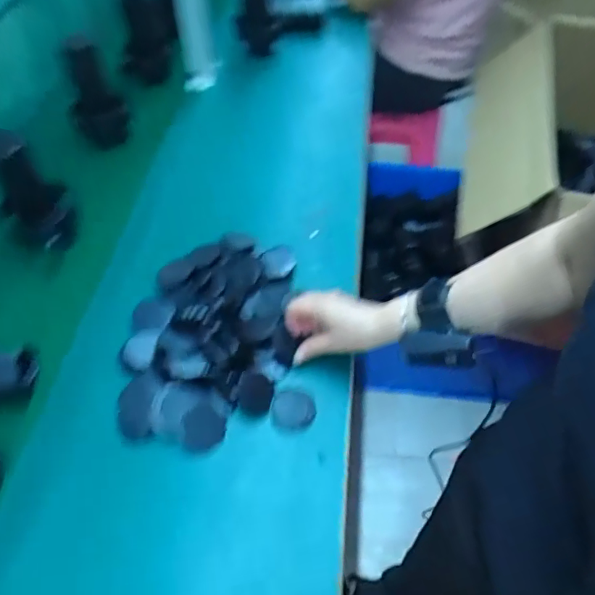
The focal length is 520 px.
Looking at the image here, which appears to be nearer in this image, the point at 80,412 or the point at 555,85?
the point at 80,412

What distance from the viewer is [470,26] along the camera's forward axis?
4.770 feet

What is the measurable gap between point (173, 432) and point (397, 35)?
119.3cm

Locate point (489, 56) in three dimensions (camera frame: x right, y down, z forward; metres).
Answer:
(0.570, -0.713, 1.541)

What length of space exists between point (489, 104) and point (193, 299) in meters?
0.882

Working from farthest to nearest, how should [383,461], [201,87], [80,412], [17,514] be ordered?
[383,461]
[201,87]
[80,412]
[17,514]

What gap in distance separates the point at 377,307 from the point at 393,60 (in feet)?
3.262

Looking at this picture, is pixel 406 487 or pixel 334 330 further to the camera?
pixel 406 487

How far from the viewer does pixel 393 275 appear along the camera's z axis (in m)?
1.354

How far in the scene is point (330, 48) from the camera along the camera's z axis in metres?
1.368

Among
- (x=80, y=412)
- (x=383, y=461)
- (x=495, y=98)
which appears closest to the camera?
(x=80, y=412)

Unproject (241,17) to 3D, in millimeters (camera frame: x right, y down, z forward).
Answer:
(-149, -750, 1410)

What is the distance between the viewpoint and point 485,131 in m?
1.166

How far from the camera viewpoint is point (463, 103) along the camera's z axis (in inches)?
62.36

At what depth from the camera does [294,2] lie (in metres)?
1.315

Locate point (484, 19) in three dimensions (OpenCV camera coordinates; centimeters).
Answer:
(52.8, -78.5, 147.0)

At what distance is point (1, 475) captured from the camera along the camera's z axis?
532mm

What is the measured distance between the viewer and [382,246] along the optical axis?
149.2 cm

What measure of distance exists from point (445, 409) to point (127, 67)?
45.44 inches

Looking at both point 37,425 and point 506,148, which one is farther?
point 506,148

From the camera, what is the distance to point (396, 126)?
1.738 m

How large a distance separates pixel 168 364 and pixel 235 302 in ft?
0.424

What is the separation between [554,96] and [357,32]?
1.802ft
